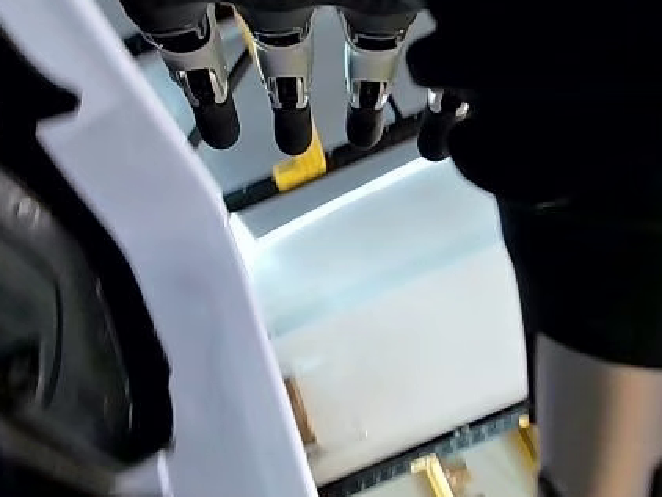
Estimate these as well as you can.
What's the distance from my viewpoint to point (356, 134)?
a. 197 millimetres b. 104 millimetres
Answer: a.
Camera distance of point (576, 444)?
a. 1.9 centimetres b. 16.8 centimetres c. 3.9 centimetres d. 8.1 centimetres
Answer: d.
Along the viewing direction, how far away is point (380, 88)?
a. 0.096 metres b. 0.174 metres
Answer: b.
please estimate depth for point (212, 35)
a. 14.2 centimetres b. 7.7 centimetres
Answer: a.
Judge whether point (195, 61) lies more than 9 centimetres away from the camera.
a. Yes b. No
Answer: a.
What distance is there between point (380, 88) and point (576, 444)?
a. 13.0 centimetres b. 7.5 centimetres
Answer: a.
